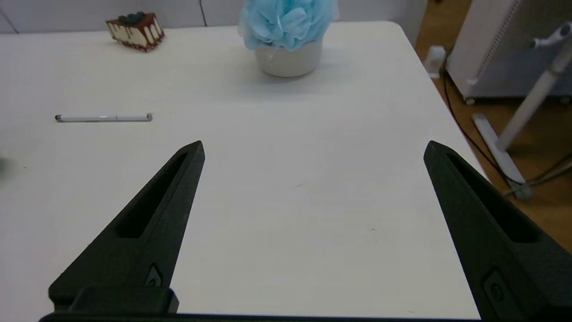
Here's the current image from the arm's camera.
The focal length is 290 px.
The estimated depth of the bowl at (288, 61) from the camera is 0.434 metres.
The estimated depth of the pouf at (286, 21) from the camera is 0.369 metres.
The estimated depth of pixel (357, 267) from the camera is 0.255 metres.
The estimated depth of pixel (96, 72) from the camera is 0.504 metres.
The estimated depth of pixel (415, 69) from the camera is 0.477 metres.
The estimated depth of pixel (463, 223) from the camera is 0.096 metres.
